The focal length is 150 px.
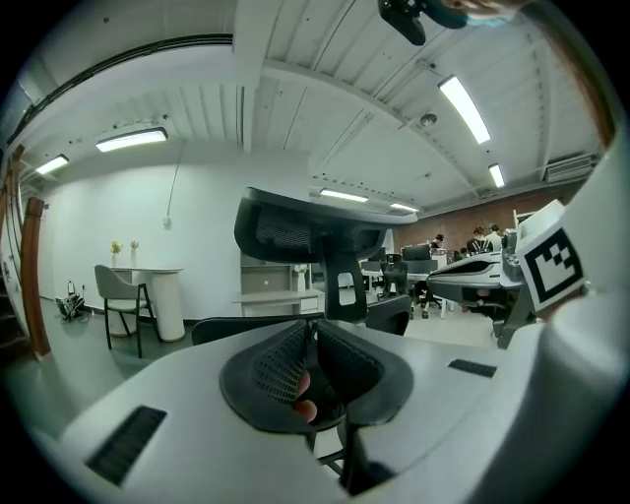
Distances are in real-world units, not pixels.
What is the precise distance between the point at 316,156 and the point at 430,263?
2.730m

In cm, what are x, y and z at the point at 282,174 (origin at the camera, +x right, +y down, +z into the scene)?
(-49.1, -113.2, 204.7)

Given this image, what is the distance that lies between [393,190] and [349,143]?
2280mm

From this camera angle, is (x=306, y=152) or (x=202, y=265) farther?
(x=306, y=152)

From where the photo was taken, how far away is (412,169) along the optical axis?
262.4 centimetres

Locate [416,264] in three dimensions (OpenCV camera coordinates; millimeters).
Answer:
(1815, 245, 2346)

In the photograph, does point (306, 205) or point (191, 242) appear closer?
point (306, 205)

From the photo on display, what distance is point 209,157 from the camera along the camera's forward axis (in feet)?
5.395

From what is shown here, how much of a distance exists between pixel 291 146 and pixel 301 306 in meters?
2.352

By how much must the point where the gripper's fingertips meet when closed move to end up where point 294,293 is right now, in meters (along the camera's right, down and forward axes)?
(-0.246, 0.457, 1.593)

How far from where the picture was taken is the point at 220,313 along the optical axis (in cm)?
154.5

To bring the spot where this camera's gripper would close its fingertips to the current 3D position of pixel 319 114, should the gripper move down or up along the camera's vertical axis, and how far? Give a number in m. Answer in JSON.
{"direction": "up", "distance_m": 1.798}

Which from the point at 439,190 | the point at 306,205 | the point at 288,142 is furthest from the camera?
the point at 439,190

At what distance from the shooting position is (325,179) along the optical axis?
3151 millimetres

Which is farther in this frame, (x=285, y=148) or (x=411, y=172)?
(x=411, y=172)

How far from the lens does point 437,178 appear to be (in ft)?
9.215

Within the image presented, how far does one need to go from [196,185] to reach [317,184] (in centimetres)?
231.8

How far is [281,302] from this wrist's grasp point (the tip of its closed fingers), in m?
1.497

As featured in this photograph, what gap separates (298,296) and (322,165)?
2413 millimetres

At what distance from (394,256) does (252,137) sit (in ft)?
9.621

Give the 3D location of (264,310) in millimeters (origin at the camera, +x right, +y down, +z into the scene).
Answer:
(-627, 743, 1714)

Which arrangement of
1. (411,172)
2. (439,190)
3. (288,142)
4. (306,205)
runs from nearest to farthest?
1. (306,205)
2. (288,142)
3. (411,172)
4. (439,190)

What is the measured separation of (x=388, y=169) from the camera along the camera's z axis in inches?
107.18

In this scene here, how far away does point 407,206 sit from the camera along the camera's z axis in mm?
3875

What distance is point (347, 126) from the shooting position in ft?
5.607

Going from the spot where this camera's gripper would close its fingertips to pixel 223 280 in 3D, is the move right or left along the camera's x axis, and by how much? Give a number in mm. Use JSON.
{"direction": "left", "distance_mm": 1106}

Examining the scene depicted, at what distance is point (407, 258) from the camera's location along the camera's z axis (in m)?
2.704
